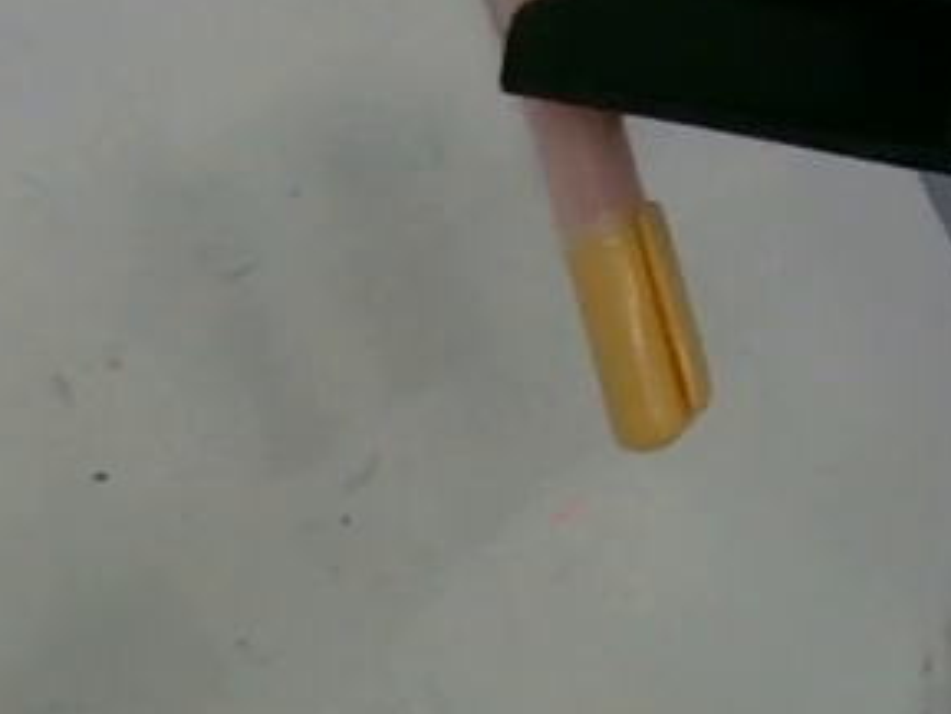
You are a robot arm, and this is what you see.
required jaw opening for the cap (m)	0.020
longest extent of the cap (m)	0.041
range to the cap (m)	0.242
